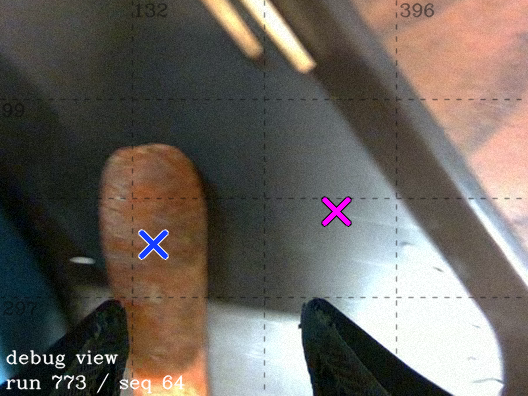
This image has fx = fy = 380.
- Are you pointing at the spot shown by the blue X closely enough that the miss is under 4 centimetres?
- yes
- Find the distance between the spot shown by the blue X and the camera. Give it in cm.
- 9.2 centimetres
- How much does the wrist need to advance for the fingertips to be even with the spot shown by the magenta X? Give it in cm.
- 2.4 centimetres
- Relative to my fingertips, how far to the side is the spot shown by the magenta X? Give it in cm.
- right: 3.7 centimetres
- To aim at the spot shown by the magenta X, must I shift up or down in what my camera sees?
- up
